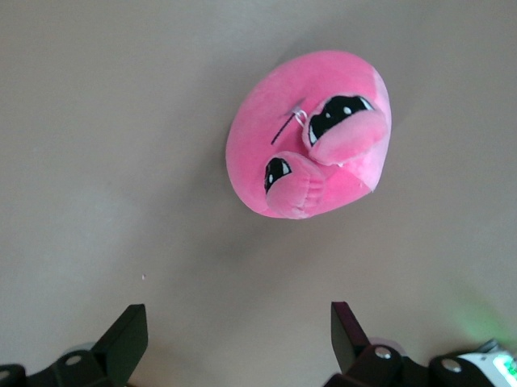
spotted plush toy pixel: not found
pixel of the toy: x=311, y=145
